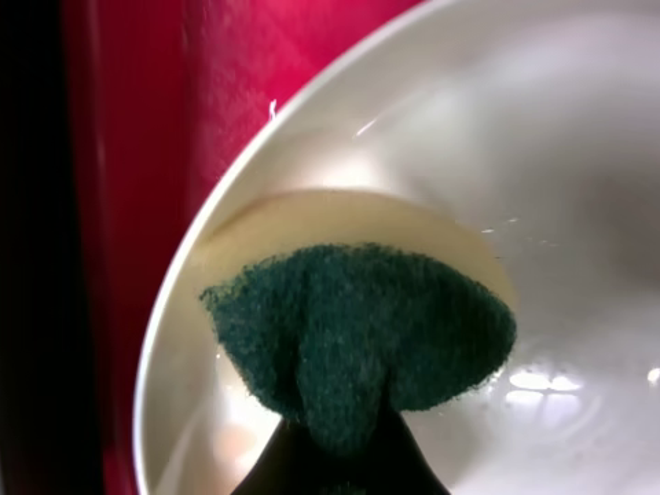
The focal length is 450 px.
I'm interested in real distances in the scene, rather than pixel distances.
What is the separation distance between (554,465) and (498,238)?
0.226 ft

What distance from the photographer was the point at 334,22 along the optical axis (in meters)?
0.083

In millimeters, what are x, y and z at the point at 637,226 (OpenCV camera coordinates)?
(70, -5, 99)

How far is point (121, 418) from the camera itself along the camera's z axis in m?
0.107

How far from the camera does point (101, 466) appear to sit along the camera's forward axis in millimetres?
111

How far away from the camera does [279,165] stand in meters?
0.091

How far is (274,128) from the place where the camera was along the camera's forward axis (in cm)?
8.6

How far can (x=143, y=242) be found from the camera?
0.310 feet

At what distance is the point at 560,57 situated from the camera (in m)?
0.085

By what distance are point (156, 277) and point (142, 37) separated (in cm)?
4.7

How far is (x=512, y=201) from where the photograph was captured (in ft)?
0.314

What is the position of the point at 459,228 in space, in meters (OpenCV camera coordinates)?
(0.028, -0.004, 0.096)

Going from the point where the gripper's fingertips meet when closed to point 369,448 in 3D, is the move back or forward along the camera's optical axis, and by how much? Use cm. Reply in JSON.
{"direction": "back", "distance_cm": 2.9}

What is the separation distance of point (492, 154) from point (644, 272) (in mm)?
50

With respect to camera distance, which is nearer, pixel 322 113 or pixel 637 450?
pixel 322 113

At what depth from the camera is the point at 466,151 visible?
0.092 m

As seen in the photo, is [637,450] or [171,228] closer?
[171,228]

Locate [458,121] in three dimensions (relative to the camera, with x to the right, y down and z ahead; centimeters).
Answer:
(2.6, -2.5, 8.9)

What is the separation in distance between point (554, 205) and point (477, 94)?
3.1 cm

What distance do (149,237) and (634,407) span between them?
0.425 feet

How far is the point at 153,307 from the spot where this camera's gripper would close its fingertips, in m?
0.046

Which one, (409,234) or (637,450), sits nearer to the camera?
(409,234)

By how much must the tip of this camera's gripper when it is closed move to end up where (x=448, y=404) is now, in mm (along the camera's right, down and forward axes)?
(26, 4, 11)

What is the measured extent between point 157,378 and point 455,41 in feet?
0.312

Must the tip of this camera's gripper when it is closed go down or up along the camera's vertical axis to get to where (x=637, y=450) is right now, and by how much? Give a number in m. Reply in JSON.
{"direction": "down", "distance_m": 0.023}
